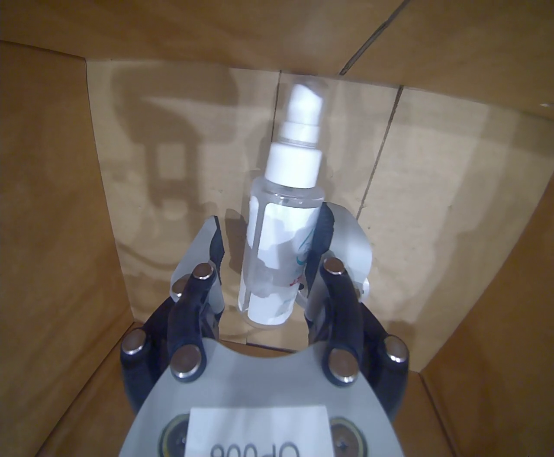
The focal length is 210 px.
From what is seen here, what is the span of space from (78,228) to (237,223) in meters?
0.108

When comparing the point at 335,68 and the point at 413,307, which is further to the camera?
the point at 413,307

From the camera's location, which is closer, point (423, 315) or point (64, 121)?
point (64, 121)

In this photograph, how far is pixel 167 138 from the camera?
12.5 cm

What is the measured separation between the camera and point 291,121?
0.307 feet

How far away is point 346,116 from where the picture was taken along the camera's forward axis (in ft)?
0.356

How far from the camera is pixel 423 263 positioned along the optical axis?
14.0 centimetres

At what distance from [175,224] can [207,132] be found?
0.071 meters

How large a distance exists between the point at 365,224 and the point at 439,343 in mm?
145

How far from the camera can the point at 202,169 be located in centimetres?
13.2

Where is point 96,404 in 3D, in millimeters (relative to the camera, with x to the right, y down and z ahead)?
(-124, 134, 139)

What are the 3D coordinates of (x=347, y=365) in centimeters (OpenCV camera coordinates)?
(2.2, 3.9, 5.4)

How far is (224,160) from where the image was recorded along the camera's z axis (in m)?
0.128

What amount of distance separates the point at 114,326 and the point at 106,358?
26 millimetres

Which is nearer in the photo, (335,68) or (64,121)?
(335,68)

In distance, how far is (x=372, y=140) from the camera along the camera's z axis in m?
0.112

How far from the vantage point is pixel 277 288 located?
115 millimetres
